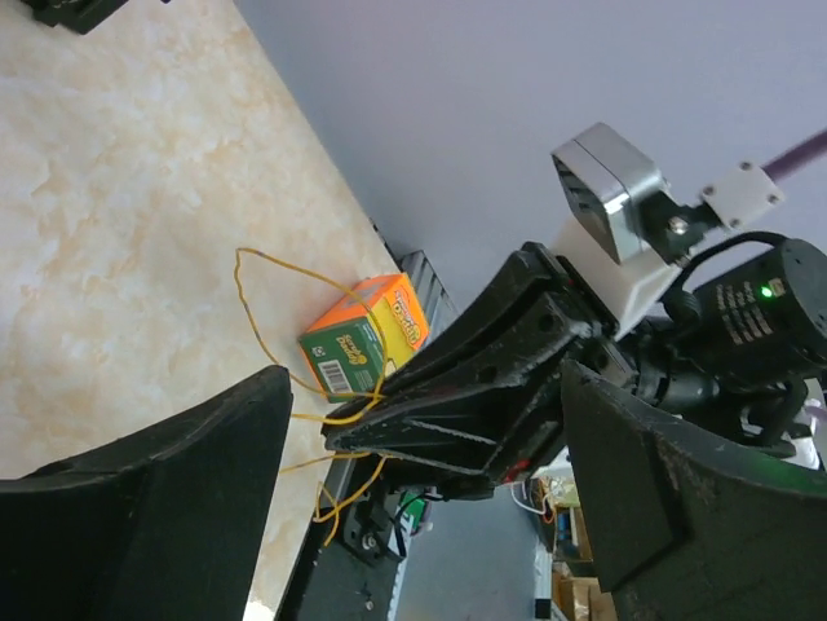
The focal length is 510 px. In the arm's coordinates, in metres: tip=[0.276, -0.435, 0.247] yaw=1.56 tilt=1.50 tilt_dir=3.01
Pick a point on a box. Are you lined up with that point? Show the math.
Box: pixel (340, 346)
Spot straight below the gripper: (27, 473)
Error right in the image ≈ 0.177 m
Error up in the image ≈ 0.144 m
Image right, in the arm's axes = (cos(yaw), sin(yaw)) = (cos(1.56), sin(1.56)) = (0.011, 1.000)
Image up, in the arm's axes = (-sin(yaw), cos(yaw)) = (-1.000, 0.011)
Move = error right × image right + error up × image up = 0.177 × (0.011, 1.000) + 0.144 × (-1.000, 0.011) = (-0.142, 0.179) m
Goal = tip + move = (0.276, -0.435) + (-0.142, 0.179) = (0.134, -0.256) m
Distance to move = √((-0.142)² + 0.179²) = 0.228 m
Lined up (within 0.02 m)? 0.228 ≥ 0.02, so no
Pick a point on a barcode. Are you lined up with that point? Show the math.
Barcode: pixel (334, 375)
Spot straight below the gripper: (27, 473)
Error right in the image ≈ 0.198 m
Error up in the image ≈ 0.129 m
Image right, in the arm's axes = (cos(yaw), sin(yaw)) = (cos(1.56), sin(1.56)) = (0.011, 1.000)
Image up, in the arm's axes = (-sin(yaw), cos(yaw)) = (-1.000, 0.011)
Move = error right × image right + error up × image up = 0.198 × (0.011, 1.000) + 0.129 × (-1.000, 0.011) = (-0.127, 0.199) m
Goal = tip + move = (0.276, -0.435) + (-0.127, 0.199) = (0.149, -0.236) m
Distance to move = √((-0.127)² + 0.199²) = 0.236 m
Lined up (within 0.02 m)? 0.236 ≥ 0.02, so no
